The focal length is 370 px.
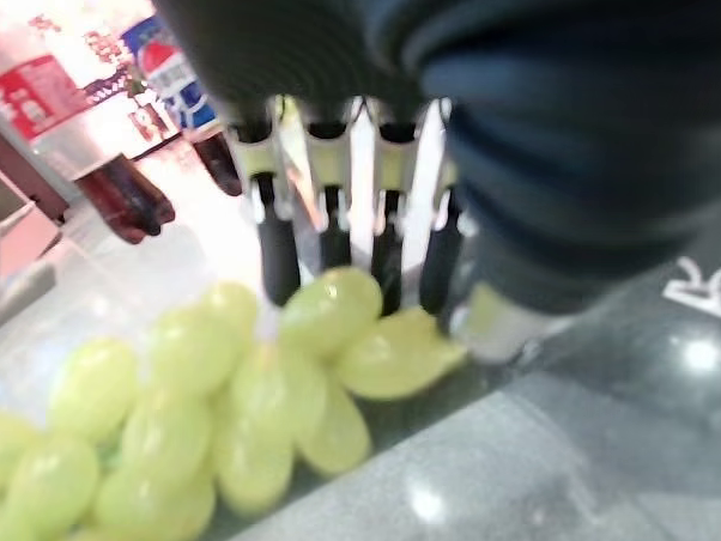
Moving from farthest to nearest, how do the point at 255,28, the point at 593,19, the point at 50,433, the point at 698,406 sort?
the point at 50,433, the point at 698,406, the point at 255,28, the point at 593,19

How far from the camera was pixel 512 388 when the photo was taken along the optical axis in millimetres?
112

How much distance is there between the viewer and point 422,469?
104mm

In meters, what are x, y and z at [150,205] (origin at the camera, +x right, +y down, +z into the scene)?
(-0.189, -0.058, 0.344)

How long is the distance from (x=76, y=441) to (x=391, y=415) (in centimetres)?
11.2

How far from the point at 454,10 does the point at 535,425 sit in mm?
100

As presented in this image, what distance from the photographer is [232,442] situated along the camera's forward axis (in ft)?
0.338

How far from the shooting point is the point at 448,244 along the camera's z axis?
0.126m

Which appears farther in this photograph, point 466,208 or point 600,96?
point 466,208

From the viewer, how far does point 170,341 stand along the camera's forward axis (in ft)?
0.337

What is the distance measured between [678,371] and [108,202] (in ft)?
1.271

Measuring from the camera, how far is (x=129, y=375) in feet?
0.479

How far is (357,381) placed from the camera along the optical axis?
3.85 inches

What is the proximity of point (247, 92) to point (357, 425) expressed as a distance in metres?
0.085

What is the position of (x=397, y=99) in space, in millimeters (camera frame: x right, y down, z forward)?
(8, -38, 87)

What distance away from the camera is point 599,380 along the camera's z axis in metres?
0.104

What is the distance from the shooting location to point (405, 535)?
0.094 meters

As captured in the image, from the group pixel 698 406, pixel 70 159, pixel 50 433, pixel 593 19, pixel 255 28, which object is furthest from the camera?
pixel 70 159

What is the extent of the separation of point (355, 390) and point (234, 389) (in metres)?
0.033

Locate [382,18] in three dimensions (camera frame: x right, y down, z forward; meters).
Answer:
(0.003, -0.032, 0.050)

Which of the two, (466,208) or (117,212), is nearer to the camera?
(466,208)

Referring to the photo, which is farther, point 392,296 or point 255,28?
point 392,296
